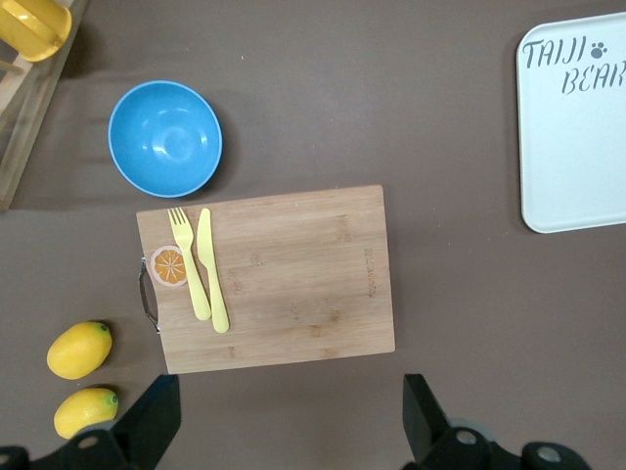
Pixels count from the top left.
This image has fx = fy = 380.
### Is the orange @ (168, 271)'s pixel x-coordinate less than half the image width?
yes

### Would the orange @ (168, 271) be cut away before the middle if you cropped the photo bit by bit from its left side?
yes

